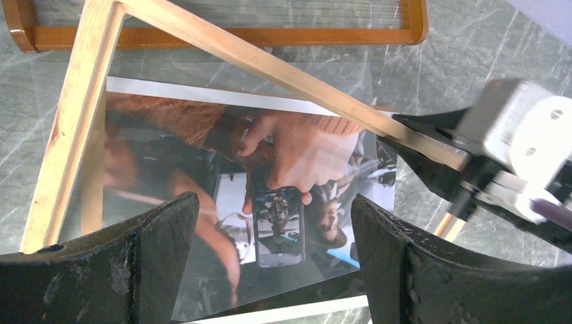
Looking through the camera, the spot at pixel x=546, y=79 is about 23.7 inches away.
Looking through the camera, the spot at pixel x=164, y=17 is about 8.0 inches away.
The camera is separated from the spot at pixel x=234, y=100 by 14.2 inches.
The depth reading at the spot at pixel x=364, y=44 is 16.4 inches.
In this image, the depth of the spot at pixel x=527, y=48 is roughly 22.6 inches.
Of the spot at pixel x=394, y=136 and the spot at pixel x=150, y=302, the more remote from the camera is the spot at pixel x=394, y=136.
